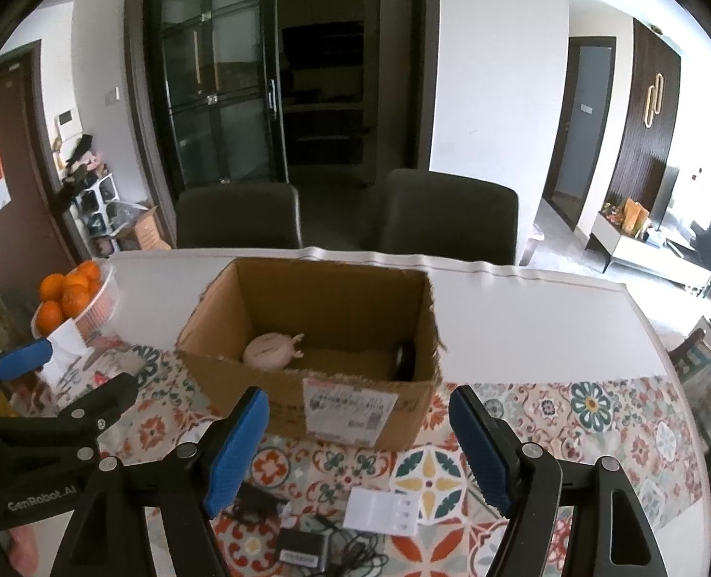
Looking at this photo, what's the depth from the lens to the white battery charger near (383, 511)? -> The white battery charger near (383, 511) lies at roughly 24.1 centimetres from the camera.
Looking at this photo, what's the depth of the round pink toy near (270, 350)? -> The round pink toy near (270, 350) lies at roughly 36.0 centimetres from the camera.
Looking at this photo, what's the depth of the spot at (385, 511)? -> The spot at (385, 511) lies at roughly 24.1 centimetres from the camera.
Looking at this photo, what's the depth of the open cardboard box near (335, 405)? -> The open cardboard box near (335, 405) lies at roughly 24.3 centimetres from the camera.
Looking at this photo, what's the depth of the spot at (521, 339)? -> The spot at (521, 339) lies at roughly 43.6 centimetres from the camera.
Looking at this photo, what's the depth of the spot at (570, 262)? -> The spot at (570, 262) lies at roughly 196.5 centimetres from the camera.
